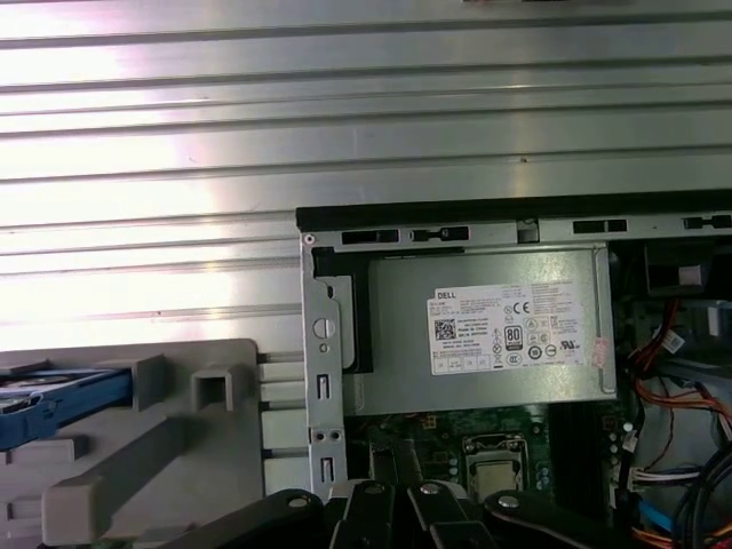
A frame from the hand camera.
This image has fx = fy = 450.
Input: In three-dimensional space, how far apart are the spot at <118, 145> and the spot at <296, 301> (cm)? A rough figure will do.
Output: approx. 20cm
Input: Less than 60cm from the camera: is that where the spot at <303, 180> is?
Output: yes
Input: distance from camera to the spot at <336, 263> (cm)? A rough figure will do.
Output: approx. 21cm
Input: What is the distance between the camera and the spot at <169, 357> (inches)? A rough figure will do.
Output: approx. 15in
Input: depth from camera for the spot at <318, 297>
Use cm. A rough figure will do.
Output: approx. 21cm
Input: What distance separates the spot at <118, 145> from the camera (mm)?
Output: approx. 382mm
